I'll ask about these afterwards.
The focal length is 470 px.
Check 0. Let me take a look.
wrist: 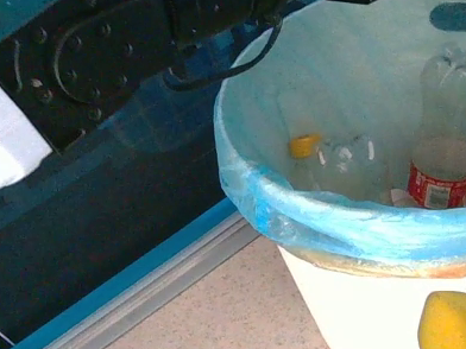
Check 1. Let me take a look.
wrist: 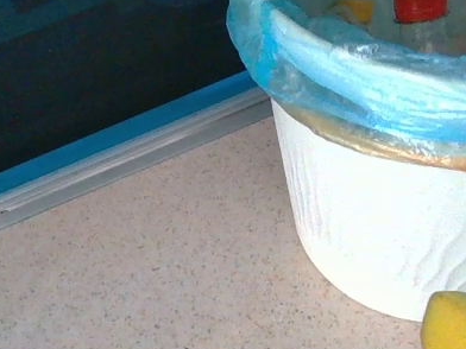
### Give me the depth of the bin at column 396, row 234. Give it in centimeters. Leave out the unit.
29.4

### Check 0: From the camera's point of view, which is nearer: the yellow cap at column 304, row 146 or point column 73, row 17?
point column 73, row 17

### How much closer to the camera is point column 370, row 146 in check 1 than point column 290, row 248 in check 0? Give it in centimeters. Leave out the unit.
7.9

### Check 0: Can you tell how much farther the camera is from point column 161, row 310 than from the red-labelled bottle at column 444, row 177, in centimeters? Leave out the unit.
13.1

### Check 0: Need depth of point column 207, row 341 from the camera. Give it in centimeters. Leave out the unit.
55.3

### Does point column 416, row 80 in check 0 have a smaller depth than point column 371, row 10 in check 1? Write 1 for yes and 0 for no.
0

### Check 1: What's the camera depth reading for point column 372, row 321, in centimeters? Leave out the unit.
42.9

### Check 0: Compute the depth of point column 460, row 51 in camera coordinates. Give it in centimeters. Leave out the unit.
42.1

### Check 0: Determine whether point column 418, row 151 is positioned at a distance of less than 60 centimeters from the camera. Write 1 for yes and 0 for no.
1

